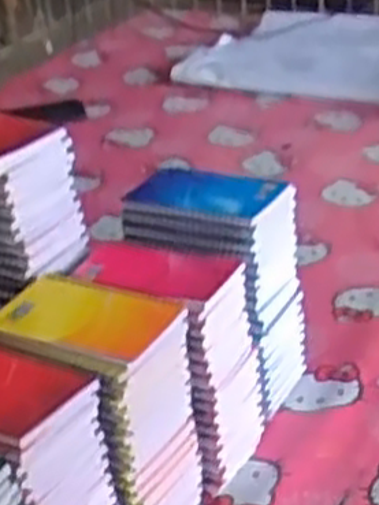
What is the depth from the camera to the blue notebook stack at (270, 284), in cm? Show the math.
Opposite edges: (147, 177), (303, 376)
Physical size parallel to the image plane: about 23.5 cm
Size in pixels = sqrt((303 - 147)^2 + (376 - 177)^2) = 253 px
Focal length: about 1020 px
Depth = focal length * physical size / size in pixels = 1020 * 23.5 / 253 = 94.7 cm
